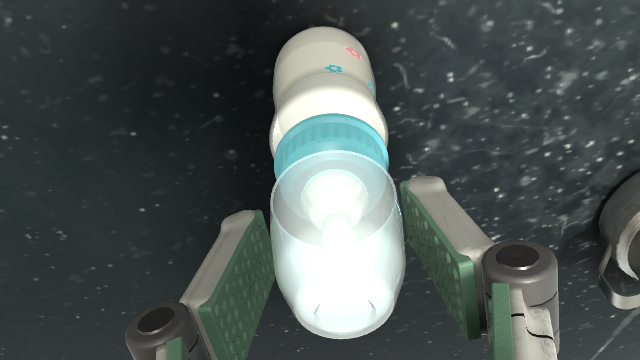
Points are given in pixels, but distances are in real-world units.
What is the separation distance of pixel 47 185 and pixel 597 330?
0.432 m

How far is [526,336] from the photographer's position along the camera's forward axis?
0.091 m

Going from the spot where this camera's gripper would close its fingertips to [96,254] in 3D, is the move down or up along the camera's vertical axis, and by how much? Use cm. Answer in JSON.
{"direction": "down", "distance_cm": 3.2}

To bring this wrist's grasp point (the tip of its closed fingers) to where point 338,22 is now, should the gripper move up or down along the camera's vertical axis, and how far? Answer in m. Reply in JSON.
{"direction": "up", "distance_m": 0.100}

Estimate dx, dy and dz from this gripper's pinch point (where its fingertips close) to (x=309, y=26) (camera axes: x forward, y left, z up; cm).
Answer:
(9.3, 1.1, 9.8)

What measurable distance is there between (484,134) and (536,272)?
7.90 inches

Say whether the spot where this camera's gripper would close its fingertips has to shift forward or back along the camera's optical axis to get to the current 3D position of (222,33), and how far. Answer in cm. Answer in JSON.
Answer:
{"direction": "forward", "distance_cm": 9.3}

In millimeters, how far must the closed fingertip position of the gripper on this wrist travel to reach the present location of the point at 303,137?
41

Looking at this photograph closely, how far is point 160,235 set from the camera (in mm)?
330

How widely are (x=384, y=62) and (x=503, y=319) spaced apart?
0.624 feet

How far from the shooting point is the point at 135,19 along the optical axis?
244mm

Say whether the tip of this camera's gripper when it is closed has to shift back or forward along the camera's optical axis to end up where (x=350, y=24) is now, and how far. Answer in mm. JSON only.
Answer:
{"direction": "forward", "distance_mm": 93}

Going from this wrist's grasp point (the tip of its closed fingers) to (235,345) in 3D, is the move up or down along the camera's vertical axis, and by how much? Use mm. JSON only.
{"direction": "down", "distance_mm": 24}

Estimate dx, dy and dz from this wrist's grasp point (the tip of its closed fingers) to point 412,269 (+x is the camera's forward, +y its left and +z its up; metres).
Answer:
(0.201, -0.062, -0.046)

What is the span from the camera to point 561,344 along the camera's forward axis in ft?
1.374

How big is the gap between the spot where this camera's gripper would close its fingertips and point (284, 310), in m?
0.240

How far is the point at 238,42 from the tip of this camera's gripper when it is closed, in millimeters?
141

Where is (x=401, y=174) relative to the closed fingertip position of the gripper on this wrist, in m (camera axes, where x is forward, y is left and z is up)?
(0.150, -0.045, 0.023)

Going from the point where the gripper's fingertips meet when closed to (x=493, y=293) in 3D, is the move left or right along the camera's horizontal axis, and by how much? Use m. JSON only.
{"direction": "right", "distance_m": 0.031}

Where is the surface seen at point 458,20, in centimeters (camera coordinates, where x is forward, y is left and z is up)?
(25.0, -7.1, 8.2)
